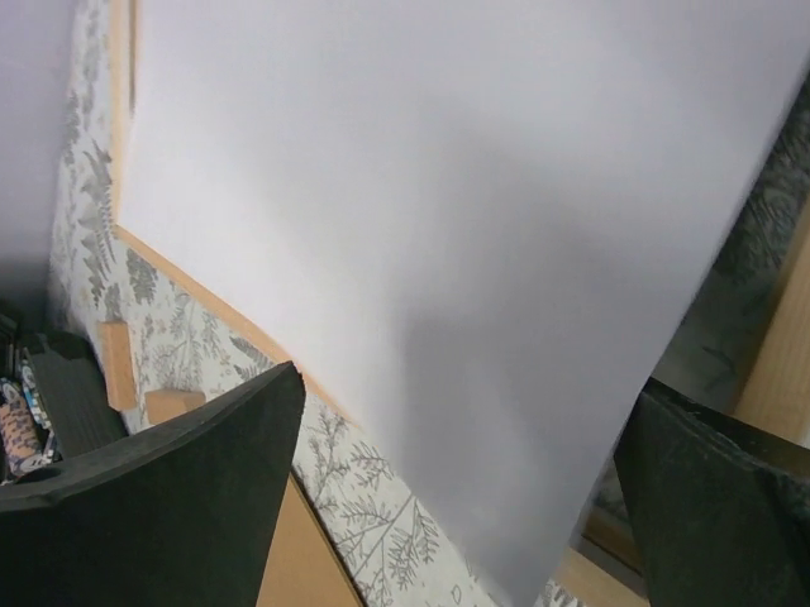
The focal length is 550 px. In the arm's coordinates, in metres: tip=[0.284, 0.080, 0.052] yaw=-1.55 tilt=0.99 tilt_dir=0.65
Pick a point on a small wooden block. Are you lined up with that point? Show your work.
Small wooden block: at (112, 329)
Spot straight below the gripper: (527, 354)
Offset right in the picture ≈ -0.419 m
Offset up in the picture ≈ -0.038 m, ignoring height (the point only appears above the landing spot because of the viewpoint)
Picture right, in the arm's axes = (cos(yaw), sin(yaw)) = (cos(-1.55), sin(-1.55)) = (0.021, -1.000)
Picture up, in the arm's axes = (-sin(yaw), cos(yaw)) = (1.000, 0.021)
Move = offset right × picture right + offset up × picture up = -0.419 × (0.021, -1.000) + (-0.038) × (1.000, 0.021) = (-0.047, 0.418) m
Goal = tip + move = (0.284, 0.080) + (-0.047, 0.418) = (0.237, 0.498) m
Length of the move = √((-0.047)² + 0.418²) = 0.421 m
Lined up (within 0.02 m)? 0.421 ≥ 0.02, so no
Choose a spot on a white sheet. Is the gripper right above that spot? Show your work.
White sheet: at (443, 177)
Spot straight below the gripper: (527, 354)
Offset right in the picture ≈ -0.040 m
Offset up in the picture ≈ 0.059 m
Picture right, in the arm's axes = (cos(yaw), sin(yaw)) = (cos(-1.55), sin(-1.55)) = (0.021, -1.000)
Picture up, in the arm's axes = (-sin(yaw), cos(yaw)) = (1.000, 0.021)
Move = offset right × picture right + offset up × picture up = -0.040 × (0.021, -1.000) + 0.059 × (1.000, 0.021) = (0.058, 0.041) m
Goal = tip + move = (0.284, 0.080) + (0.058, 0.041) = (0.342, 0.121) m
Length of the move = √(0.058² + 0.041²) = 0.071 m
Lined up (within 0.02 m)? 0.071 ≥ 0.02, so no
